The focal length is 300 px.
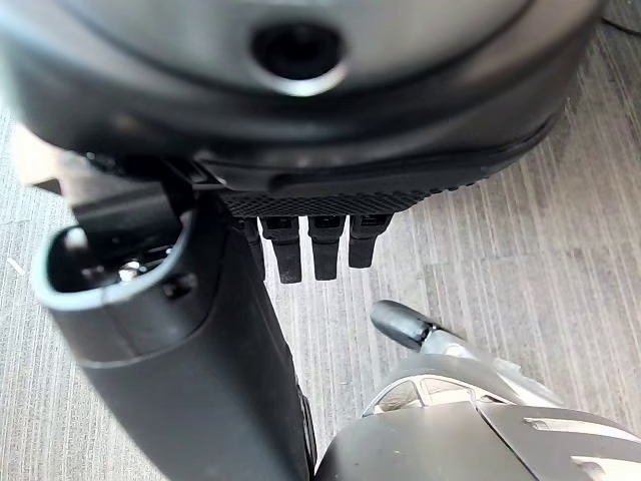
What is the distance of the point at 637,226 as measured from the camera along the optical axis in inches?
20.99

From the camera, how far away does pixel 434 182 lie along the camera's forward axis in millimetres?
68

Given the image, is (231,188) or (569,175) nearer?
(231,188)

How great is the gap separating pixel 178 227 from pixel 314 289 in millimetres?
574

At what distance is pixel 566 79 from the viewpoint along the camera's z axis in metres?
0.053

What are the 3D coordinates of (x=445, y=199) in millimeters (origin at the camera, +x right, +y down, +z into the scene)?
(252, -102, 608)

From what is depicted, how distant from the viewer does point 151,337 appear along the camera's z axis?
0.174ft

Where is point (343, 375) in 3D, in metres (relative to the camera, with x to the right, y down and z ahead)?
(0.045, 0.239, 0.580)

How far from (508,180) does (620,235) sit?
0.687 feet

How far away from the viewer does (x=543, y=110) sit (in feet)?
0.182

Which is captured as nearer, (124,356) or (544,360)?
(124,356)

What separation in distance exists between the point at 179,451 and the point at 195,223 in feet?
0.165

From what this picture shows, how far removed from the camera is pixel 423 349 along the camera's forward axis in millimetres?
510

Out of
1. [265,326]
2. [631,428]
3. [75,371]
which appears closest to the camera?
[265,326]

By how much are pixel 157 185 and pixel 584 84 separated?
0.853m

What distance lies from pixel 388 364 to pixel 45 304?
1.904 feet

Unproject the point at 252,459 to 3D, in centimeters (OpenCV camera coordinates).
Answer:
(-1.6, 5.1, 7.3)

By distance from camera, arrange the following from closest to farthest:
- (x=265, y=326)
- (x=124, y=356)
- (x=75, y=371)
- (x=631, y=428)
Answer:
(x=124, y=356), (x=265, y=326), (x=631, y=428), (x=75, y=371)

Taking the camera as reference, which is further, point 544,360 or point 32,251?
point 32,251

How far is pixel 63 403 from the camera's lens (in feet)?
2.116

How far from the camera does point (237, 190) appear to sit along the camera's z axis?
0.067m

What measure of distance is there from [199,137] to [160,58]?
0.039 feet

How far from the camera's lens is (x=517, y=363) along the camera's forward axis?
53.0 centimetres
